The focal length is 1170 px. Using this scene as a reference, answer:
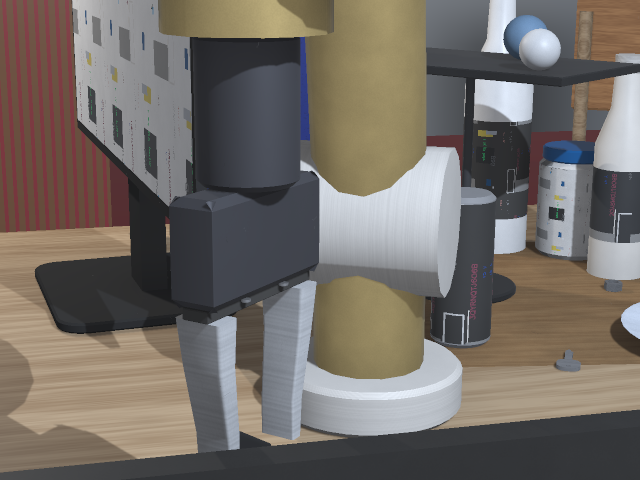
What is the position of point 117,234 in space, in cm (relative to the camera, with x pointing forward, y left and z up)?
(140.5, 24.3, 0.7)

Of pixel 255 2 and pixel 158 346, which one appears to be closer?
pixel 255 2

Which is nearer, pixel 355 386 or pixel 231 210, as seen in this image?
pixel 231 210

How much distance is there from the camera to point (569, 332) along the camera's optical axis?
41.88 inches

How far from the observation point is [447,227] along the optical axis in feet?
2.760

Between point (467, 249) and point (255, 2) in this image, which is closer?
point (255, 2)

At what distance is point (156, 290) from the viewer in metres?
1.150

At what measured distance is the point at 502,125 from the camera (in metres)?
1.290

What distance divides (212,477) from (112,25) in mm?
687

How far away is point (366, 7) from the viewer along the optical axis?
0.758 meters

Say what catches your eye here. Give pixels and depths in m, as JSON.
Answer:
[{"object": "key", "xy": [568, 363], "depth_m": 0.977}, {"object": "ball", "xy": [539, 49], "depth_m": 1.019}]

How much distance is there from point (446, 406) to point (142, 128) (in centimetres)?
37.4

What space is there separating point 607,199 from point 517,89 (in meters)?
0.163

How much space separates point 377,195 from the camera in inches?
31.98

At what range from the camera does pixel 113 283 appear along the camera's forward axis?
3.846 feet

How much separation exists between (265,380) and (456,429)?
111 millimetres

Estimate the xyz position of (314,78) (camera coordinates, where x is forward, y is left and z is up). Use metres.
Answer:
(0.800, 0.004, 0.110)

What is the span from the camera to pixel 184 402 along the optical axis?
0.900 metres
